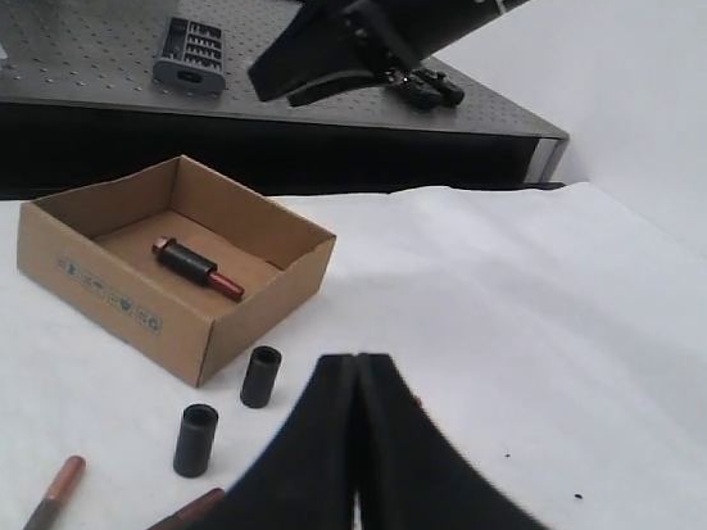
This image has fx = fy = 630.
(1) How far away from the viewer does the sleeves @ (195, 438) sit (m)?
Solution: Approximately 0.31 metres.
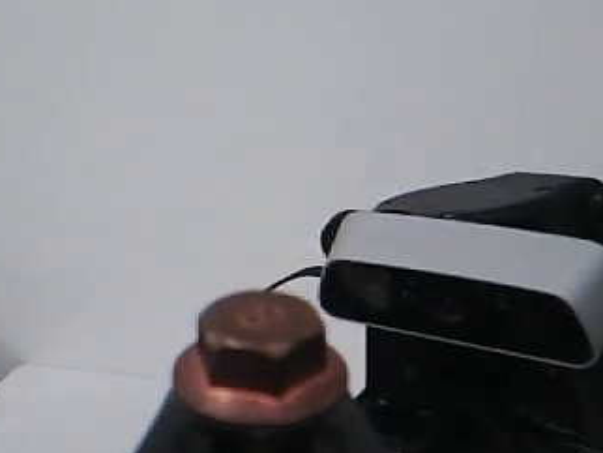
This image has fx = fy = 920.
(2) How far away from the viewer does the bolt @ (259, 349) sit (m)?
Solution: Approximately 0.09 metres.
